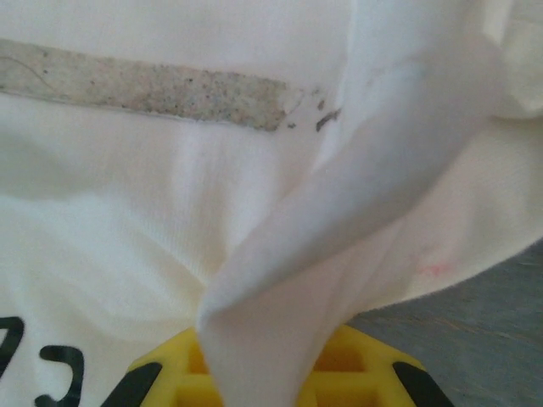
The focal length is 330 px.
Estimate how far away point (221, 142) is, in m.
0.107
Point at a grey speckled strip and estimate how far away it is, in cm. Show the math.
Position in the image: (145, 85)
Endpoints: (146, 112), (153, 64)
Apparent size = √((153 - 146)² + (112 - 64)²) = 49 px
Physical size ≈ 1.6 cm
Distance from the camera = focal length · physical size / apparent size = 330 · 1.6 / 49 = 10.8 cm
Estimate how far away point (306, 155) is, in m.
0.106
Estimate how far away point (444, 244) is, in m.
0.107
